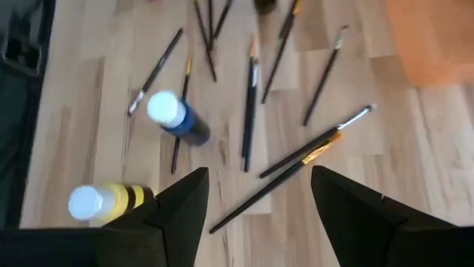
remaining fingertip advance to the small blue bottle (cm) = 10
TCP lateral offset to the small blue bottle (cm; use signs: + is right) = -7
